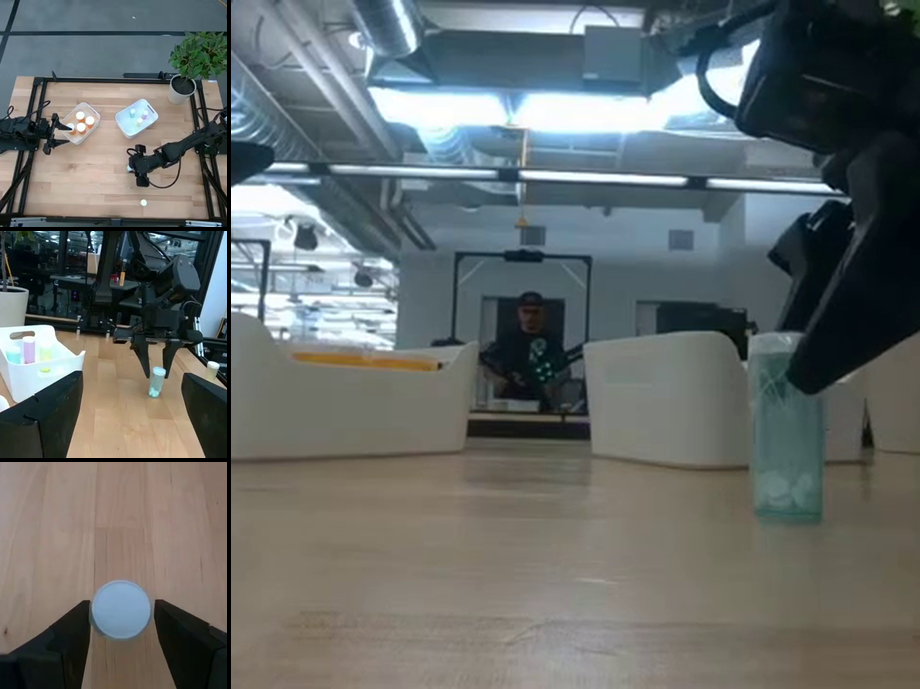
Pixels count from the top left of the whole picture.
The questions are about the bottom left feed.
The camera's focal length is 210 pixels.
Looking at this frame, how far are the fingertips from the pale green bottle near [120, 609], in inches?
0.8

